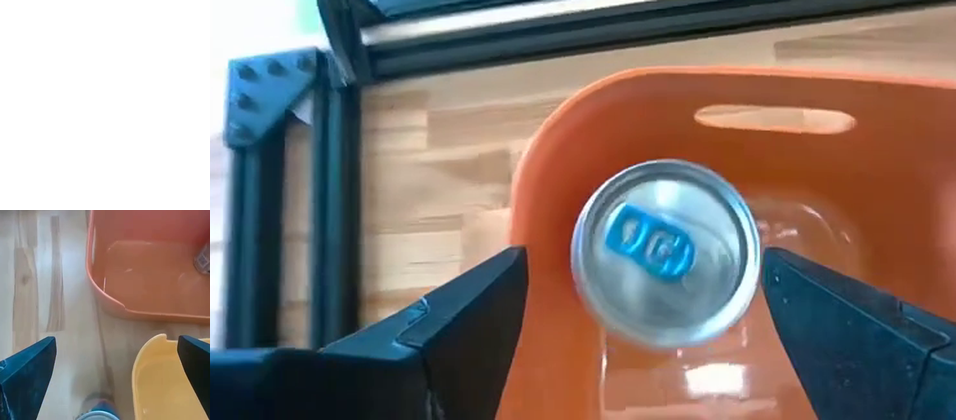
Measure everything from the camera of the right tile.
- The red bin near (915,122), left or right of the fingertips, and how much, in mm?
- right by 114 millimetres
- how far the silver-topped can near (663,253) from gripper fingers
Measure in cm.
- 1.0 centimetres
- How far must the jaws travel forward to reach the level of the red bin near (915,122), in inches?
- 2.8 inches
